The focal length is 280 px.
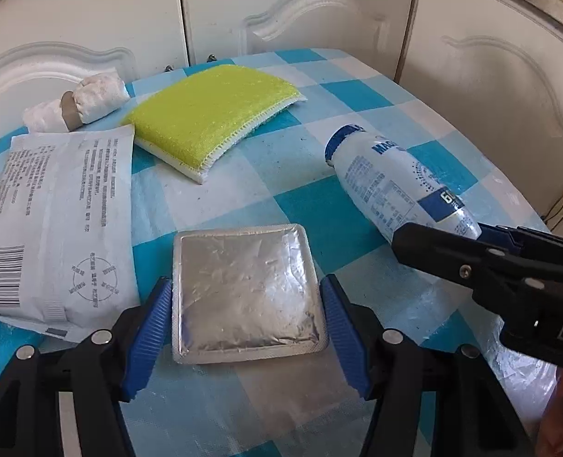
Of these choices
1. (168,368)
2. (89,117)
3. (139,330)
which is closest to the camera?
(139,330)

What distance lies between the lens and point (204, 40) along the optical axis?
0.260m

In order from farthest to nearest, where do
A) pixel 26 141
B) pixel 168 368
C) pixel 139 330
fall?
pixel 26 141 → pixel 168 368 → pixel 139 330

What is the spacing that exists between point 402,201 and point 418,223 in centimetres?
1.3

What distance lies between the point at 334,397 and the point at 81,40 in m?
0.344

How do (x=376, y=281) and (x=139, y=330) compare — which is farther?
(x=376, y=281)

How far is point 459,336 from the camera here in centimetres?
12.1

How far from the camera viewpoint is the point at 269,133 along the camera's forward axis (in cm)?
19.8

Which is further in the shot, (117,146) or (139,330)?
(117,146)

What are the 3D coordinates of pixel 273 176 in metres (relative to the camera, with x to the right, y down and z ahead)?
(-0.005, -0.032, 0.172)

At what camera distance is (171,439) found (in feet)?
0.277

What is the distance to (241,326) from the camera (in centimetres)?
11.3

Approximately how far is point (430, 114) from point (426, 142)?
0.201 ft

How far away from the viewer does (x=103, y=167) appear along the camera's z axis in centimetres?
13.3

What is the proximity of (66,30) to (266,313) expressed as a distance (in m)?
0.302

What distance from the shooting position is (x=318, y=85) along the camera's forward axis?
0.829ft

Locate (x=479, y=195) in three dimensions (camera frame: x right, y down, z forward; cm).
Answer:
(16.0, -2.3, 18.6)

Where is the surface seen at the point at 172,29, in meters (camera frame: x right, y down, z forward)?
(-0.111, -0.213, 0.229)

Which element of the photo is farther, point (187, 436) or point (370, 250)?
point (370, 250)

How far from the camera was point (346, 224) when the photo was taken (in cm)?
15.7

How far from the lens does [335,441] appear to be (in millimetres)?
92

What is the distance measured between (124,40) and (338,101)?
22.7cm

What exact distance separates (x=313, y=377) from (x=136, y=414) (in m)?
0.077
